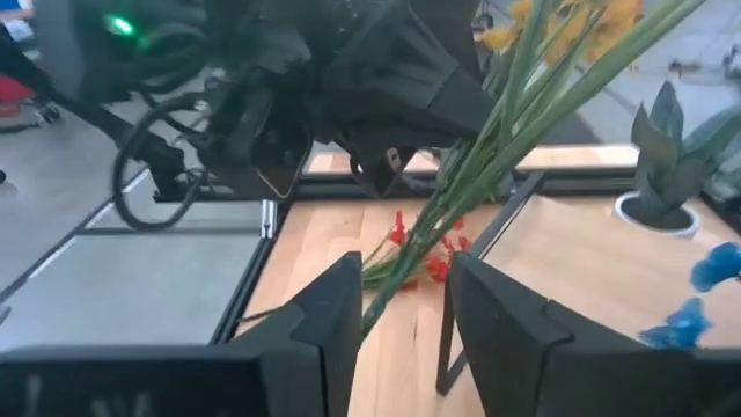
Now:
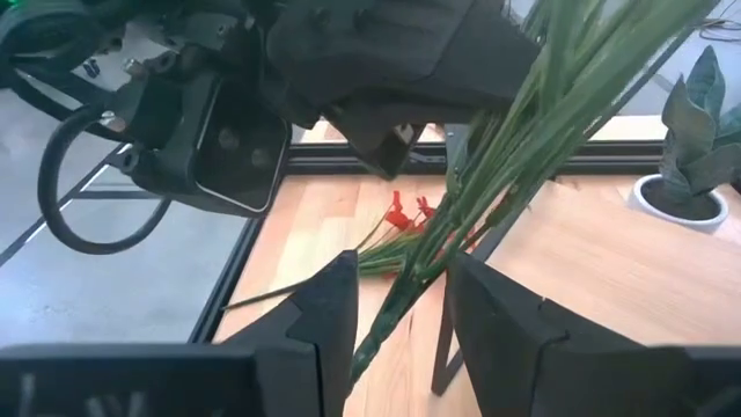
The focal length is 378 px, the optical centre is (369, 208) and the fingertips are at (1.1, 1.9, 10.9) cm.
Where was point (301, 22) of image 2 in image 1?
[347, 65]
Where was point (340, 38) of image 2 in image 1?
[371, 79]
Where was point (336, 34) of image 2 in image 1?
[368, 75]
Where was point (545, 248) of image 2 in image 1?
[537, 252]
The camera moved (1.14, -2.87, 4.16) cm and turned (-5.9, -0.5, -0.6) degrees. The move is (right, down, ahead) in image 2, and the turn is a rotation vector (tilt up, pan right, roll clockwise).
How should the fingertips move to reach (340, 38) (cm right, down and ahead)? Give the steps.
In image 1: (371, 79)
Lens distortion: small
Corrected for the turn = (371, 79) rotated by (5.9, 0.5, 0.6) degrees = (376, 34)
Shift in x = 376 − 340 = 36 px
Pixels from centre = 376 − 369 = 7 px
Depth = (focal length × move right − pixels from centre × move ahead) / shift = (378 × 1.14 − 7 × 4.16) / 36 = (430.92 − 29.12) / 36 = 401.8 / 36 = 11.2 cm
Right of the camera = (x − centre x) × depth / focal length = (340 − 369) × 11.2 / 378 = -0.9 cm
Down from the camera = (y − centre y) × depth / focal length = (38 − 208) × 11.2 / 378 = -5.0 cm
From the fingertips = (right, down, depth) − fingertips = (-0.9, -5.0, 11.2) − (1.1, 1.9, 10.9) = (-2.0, -6.9, 0.3) cm
Between the fingers? no
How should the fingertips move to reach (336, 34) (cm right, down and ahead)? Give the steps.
In image 1: (368, 75)
Lens distortion: small
Corrected for the turn = (368, 75) rotated by (5.9, 0.5, 0.6) degrees = (373, 29)
Shift in x = 373 − 336 = 37 px
Pixels from centre = 373 − 369 = 4 px
Depth = (focal length × move right − pixels from centre × move ahead) / shift = (378 × 1.14 − 4 × 4.16) / 37 = (430.92 − 16.64) / 37 = 414.28 / 37 = 11.2 cm
Right of the camera = (x − centre x) × depth / focal length = (336 − 369) × 11.2 / 378 = -1.0 cm
Down from the camera = (y − centre y) × depth / focal length = (34 − 208) × 11.2 / 378 = -5.2 cm
From the fingertips = (right, down, depth) − fingertips = (-1.0, -5.2, 11.2) − (1.1, 1.9, 10.9) = (-2.1, -7.1, 0.3) cm
Between the fingers? no
